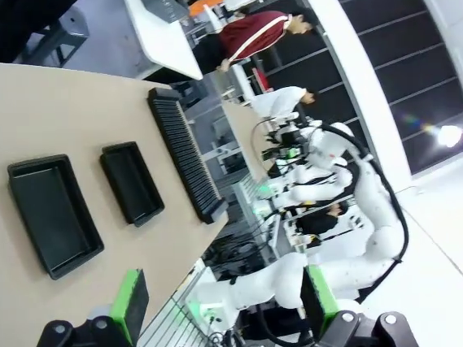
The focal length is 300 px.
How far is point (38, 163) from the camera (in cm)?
44.1
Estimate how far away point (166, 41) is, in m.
1.268
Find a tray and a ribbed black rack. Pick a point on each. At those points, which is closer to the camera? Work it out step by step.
Tray: at (63, 232), depth ≈ 46.8 cm
Ribbed black rack: at (209, 206), depth ≈ 102.1 cm
Compare the depths: 46.8 < 102.1
Answer: tray
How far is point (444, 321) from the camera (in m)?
2.033
